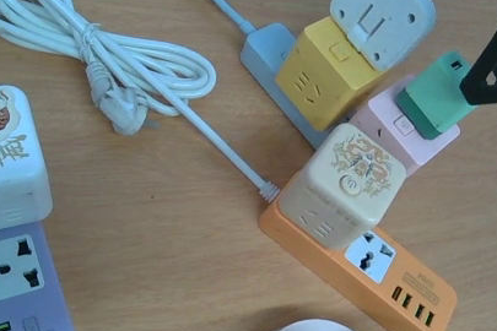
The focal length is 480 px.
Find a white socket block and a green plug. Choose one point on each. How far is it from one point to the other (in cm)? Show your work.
White socket block: at (340, 196), depth ~ 29.1 cm
Green plug: at (433, 102), depth ~ 31.7 cm
Gap in the image plane ~ 9.2 cm
Depth gap = 31.7 - 29.1 = 2.6 cm
Straight-line distance = sqrt(gap in the image plane**2 + depth gap**2) = sqrt(9.2**2 + 2.6**2) = 9.6 cm
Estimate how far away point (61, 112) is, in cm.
34.7
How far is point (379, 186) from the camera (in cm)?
30.2
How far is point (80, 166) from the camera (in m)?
0.337
